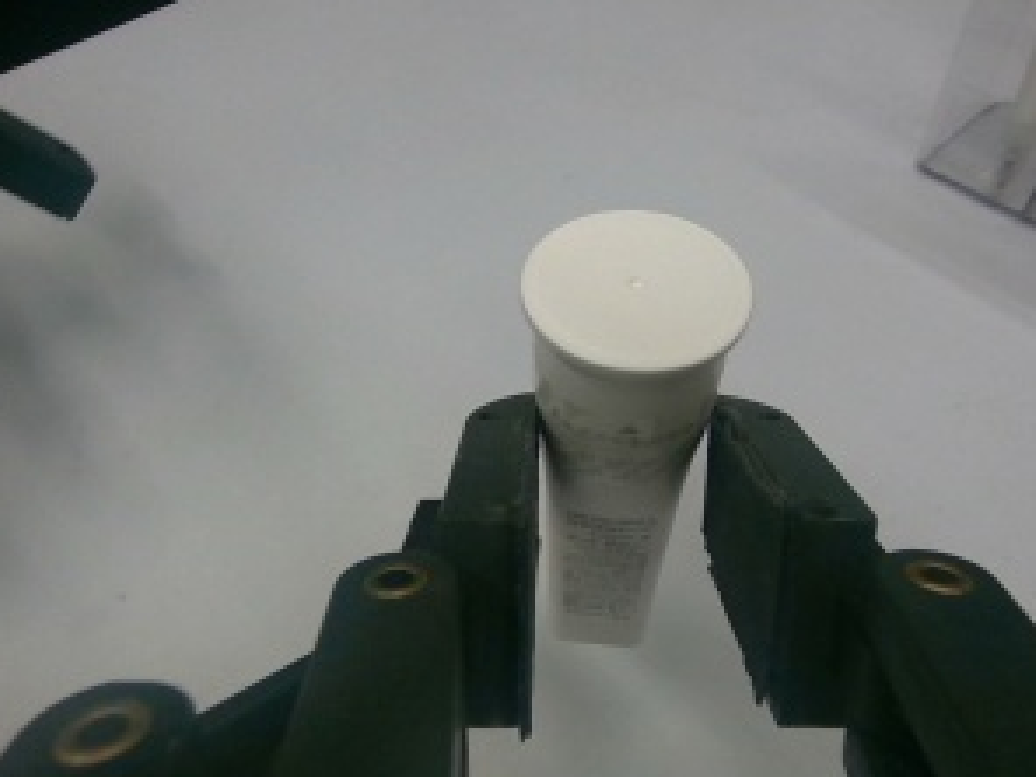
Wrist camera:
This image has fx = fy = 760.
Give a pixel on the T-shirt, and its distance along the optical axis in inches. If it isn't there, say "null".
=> null
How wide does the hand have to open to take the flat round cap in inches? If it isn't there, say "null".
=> 1.0 inches.
